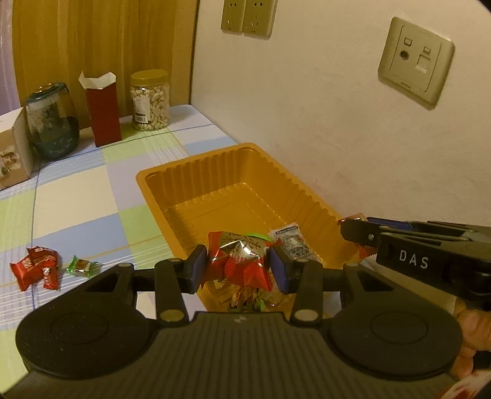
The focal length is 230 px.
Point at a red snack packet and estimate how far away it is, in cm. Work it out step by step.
Location: (237, 258)
Edge pixels: (236, 285), (244, 235)
Size in pixels = √((244 − 236)² + (285 − 235)²) = 51 px
Actual size ≈ 3.3 cm
Distance = focal length × actual size / size in pixels = 230 × 3.3 / 51 = 14.9 cm
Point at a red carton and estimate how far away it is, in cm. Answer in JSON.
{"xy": [99, 89], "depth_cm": 36.9}
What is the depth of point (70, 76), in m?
0.397
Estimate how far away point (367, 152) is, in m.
0.274
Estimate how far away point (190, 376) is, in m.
0.038
